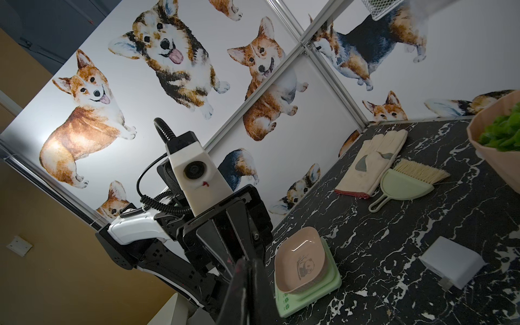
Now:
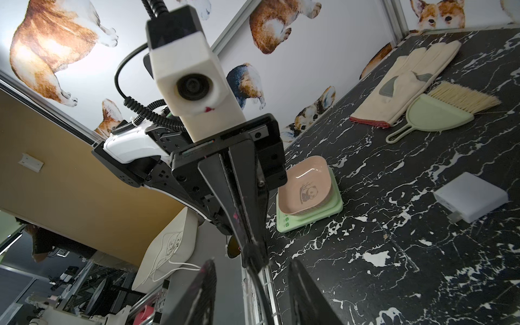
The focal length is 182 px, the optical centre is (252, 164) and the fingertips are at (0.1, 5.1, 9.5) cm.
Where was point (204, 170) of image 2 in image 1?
[202, 234]
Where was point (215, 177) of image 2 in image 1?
[210, 236]
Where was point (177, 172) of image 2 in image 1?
[186, 238]
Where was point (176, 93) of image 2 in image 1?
[184, 175]
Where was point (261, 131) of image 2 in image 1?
[245, 197]
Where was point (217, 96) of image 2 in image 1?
[209, 173]
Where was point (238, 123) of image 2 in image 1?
[227, 195]
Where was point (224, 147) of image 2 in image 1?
[222, 210]
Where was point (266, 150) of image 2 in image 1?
[254, 209]
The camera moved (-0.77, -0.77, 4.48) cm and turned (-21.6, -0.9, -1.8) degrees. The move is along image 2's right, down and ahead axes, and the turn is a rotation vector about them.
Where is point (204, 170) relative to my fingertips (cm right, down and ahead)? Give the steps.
In image 1: (202, 234)
Lens distortion: small
With the camera's turn undone = (202, 234) rotated by (21.6, 0.9, 1.8) degrees = (207, 161)
Parallax in y = 161 - 170 = -9 px, too small to triangulate
Estimated depth ≈ 13.4 cm
Right of the camera = (x - centre x) × depth / focal length = (204 - 252) × 13.4 / 182 = -3.5 cm
Down from the camera = (y - centre y) × depth / focal length = (170 - 164) × 13.4 / 182 = 0.4 cm
Offset = (right, down, depth) - fingertips = (-3.5, 0.4, 13.4) - (0.1, 5.1, 9.5) = (-3.6, -4.7, 3.9) cm
Is that point where the fingertips would close? no
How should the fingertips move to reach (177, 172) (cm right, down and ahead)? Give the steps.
In image 1: (186, 238)
Lens distortion: small, but non-square pixels can throw off triangulation
Estimated depth ≈ 13.9 cm
Right of the camera = (x - centre x) × depth / focal length = (177 - 252) × 13.9 / 182 = -5.7 cm
Down from the camera = (y - centre y) × depth / focal length = (172 - 164) × 13.9 / 182 = 0.6 cm
Offset = (right, down, depth) - fingertips = (-5.7, 0.6, 13.9) - (0.1, 5.1, 9.5) = (-5.8, -4.5, 4.4) cm
Is that point where the fingertips would close? no
